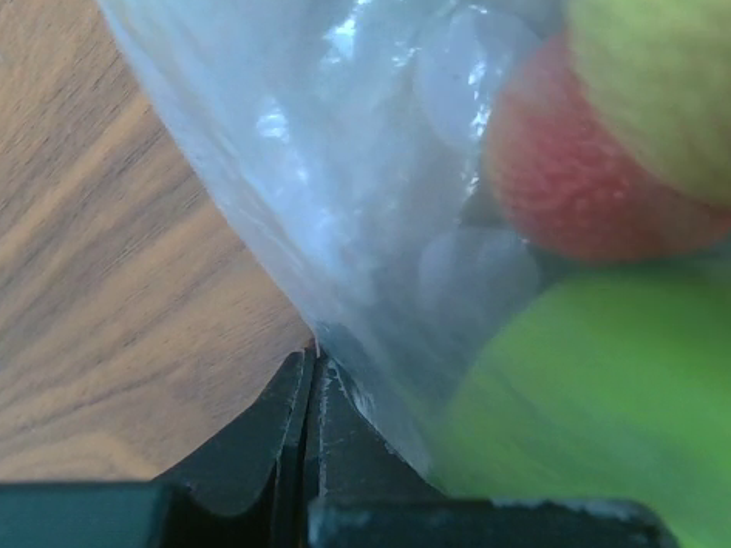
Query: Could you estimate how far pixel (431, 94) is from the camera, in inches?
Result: 5
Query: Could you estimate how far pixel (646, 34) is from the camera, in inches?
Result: 3
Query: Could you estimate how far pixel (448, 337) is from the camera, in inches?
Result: 5
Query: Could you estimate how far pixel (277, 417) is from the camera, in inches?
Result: 4
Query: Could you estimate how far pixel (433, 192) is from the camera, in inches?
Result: 5
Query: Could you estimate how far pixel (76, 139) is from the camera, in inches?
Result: 6
